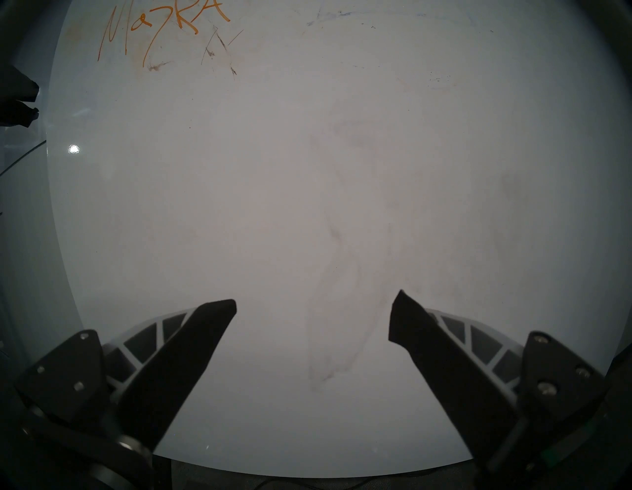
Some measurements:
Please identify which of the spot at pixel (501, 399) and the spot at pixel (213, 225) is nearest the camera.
the spot at pixel (501, 399)
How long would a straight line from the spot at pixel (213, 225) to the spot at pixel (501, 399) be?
around 33.9 cm
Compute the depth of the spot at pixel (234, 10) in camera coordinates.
around 26.4 cm
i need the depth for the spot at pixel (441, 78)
around 26.6 cm
